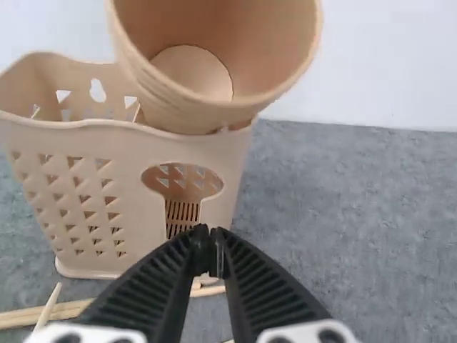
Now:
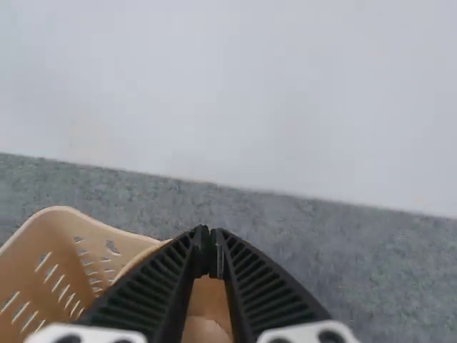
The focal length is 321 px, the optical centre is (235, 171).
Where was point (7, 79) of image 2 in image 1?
out of view
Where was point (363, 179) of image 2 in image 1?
[331, 92]
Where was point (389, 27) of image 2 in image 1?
out of view
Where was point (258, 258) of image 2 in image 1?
on the gripper
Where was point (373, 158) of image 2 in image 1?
[337, 67]
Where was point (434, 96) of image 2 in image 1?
out of view
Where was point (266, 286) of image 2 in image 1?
on the gripper
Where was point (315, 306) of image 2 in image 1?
on the gripper
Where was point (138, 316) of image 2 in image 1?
on the gripper
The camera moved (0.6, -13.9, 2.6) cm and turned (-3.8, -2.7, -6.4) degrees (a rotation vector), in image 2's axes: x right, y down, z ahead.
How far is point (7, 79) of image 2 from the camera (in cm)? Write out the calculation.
In image 1: out of view, so can't triangulate
Depth ≈ 34.4 cm
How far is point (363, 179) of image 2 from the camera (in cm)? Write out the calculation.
In image 1: (331, 92)
Lens distortion: small
Corrected for the turn = (331, 92) rotated by (3.8, 2.7, 6.4) degrees = (359, 80)
Disparity in y = 80 − 179 = -99 px
Pixels from centre = 80 − 171 = -91 px
Depth = (focal length × move down − pixels from centre × move ahead) ÷ disparity = (321 × (-13.9) − (-91) × 2.6) ÷ (-99) = (-4461.9 − (-236.6)) ÷ (-99) = -4225.3 ÷ (-99) = 42.7 cm
